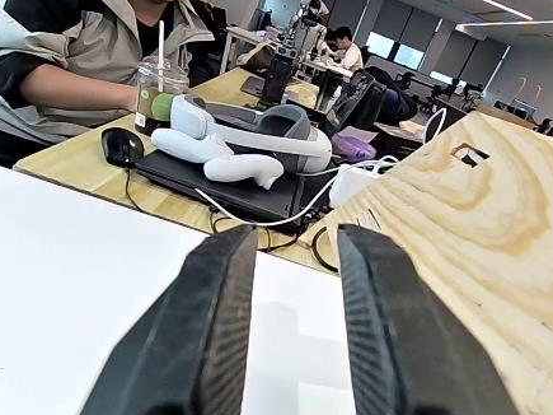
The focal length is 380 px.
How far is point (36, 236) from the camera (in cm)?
41.1
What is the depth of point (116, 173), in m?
0.598
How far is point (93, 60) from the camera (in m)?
0.911
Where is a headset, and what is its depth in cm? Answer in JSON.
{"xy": [284, 140], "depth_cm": 69.3}
